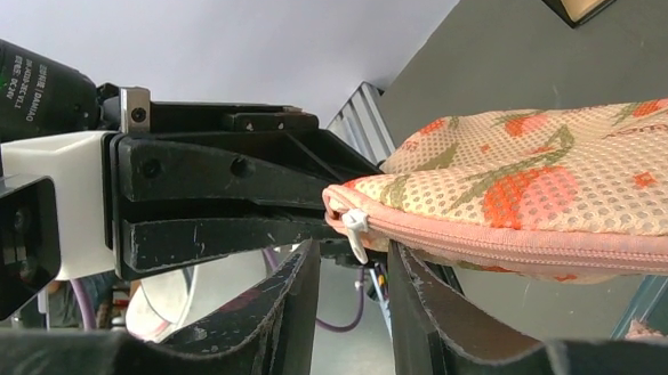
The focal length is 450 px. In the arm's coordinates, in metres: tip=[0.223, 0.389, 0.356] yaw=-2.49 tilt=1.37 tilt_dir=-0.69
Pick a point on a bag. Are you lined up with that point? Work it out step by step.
Bag: at (587, 194)
Spot straight below the gripper: (371, 251)
Error right in the picture: about 0.070 m
Error up in the picture: about 0.003 m
Picture right, in the arm's axes = (cos(yaw), sin(yaw)) = (cos(-2.49), sin(-2.49)) = (-0.795, -0.606)
Picture up, in the arm's axes = (-sin(yaw), cos(yaw)) = (0.606, -0.795)
Move = error right * picture right + error up * picture up = 0.070 * (-0.795, -0.606) + 0.003 * (0.606, -0.795) = (-0.054, -0.045) m
New position = tip + move = (0.223, 0.389) + (-0.054, -0.045) = (0.169, 0.344) m
Length of the move = sqrt((-0.054)^2 + (-0.045)^2) = 0.070 m
Lined up (within 0.02 m)? 0.070 >= 0.02, so no
